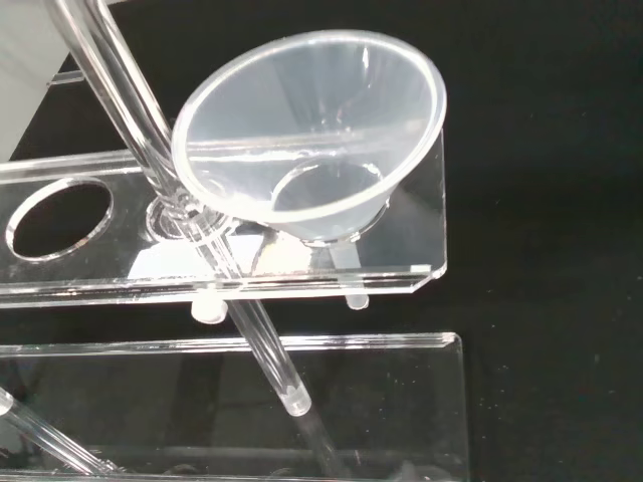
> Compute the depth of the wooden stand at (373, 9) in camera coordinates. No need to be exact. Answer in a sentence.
I don't see a wooden stand.
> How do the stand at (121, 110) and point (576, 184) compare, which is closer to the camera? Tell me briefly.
Going with the stand at (121, 110).
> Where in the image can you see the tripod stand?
I can't find the tripod stand in this picture.
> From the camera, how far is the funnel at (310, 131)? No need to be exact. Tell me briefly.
Roughly 244 millimeters from the viewpoint.
